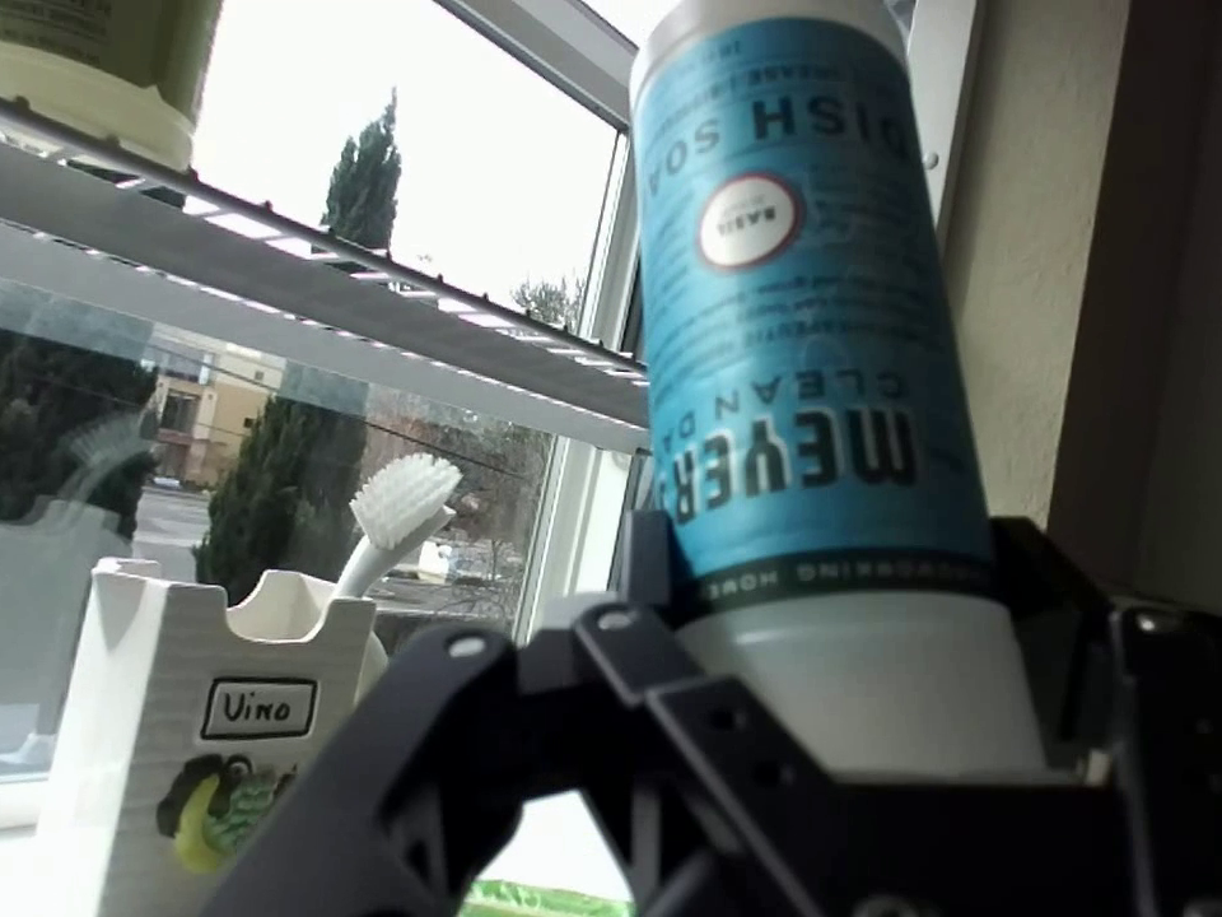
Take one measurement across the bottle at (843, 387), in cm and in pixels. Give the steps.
Physical span ≈ 5.2 cm
Endpoints: (651, 425), (957, 365)
Apparent span = √((957 - 651)² + (425 - 365)²) = 312 px
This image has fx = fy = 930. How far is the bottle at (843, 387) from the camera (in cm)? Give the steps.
Distance from the camera = focal length · physical span / apparent span = 930 · 5.2 / 312 = 15.5 cm
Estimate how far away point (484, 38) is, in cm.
83.4
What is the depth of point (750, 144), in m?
0.16
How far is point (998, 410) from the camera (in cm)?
68.7
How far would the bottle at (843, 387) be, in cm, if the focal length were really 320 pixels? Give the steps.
Distance from the camera = focal length · physical span / apparent span = 320 · 5.2 / 312 = 5.3 cm
